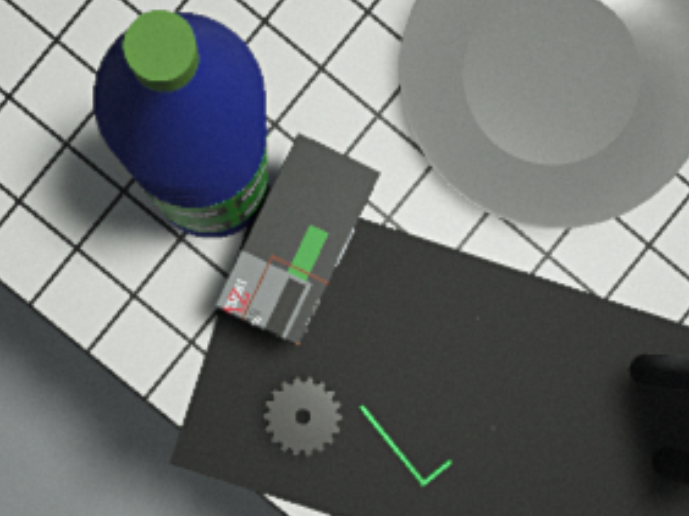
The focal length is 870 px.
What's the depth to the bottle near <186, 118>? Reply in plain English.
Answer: Measured from the camera, the bottle near <186, 118> is 40.2 cm away.
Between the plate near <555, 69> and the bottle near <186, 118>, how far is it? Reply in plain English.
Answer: Measured point to point, the bottle near <186, 118> and the plate near <555, 69> are 39.0 cm apart.
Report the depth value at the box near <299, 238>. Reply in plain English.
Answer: In camera coordinates, the box near <299, 238> has a depth of 59.4 cm.
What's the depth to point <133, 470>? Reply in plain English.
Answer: In this image, the depth of point <133, 470> is roughly 129.8 cm.
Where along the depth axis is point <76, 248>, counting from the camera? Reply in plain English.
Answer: The estimated depth of point <76, 248> from the camera is 66.1 cm.
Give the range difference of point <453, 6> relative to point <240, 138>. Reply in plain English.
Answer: The offset in depth of point <453, 6> relative to point <240, 138> is 25.8 cm.
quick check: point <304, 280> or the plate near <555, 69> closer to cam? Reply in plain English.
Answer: The nearer to the camera, of point <304, 280> and the plate near <555, 69>, is point <304, 280>.
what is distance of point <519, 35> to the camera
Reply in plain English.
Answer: The depth of point <519, 35> is 70.3 cm.
